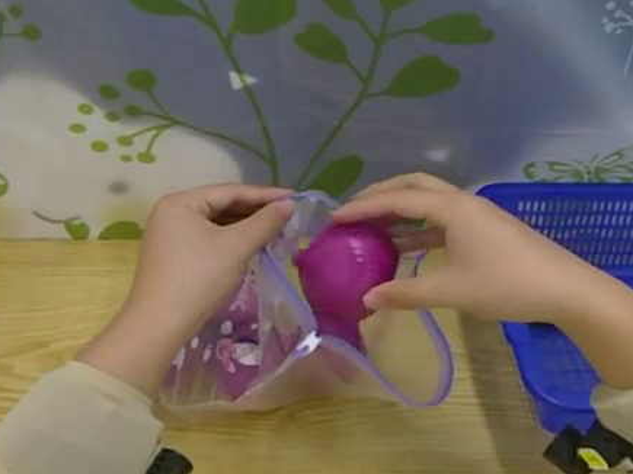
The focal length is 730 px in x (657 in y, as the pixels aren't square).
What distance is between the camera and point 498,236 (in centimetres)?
40.2

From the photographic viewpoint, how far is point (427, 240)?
46.2cm

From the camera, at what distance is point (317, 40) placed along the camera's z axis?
1.867 ft

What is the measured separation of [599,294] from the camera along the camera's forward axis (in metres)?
0.384

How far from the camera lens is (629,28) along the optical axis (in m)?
0.582

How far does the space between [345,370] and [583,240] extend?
14.74 inches

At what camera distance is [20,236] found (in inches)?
30.54

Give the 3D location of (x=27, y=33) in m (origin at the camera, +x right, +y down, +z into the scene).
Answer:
(-0.226, -0.178, 0.568)

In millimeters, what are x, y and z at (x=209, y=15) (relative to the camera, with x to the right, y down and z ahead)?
(-84, -192, 559)

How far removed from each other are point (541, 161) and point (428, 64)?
0.576ft

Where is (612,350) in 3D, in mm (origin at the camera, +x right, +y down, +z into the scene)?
(154, 65, 386)

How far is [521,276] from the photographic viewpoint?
0.396 metres

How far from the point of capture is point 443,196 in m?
0.418

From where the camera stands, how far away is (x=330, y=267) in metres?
0.452
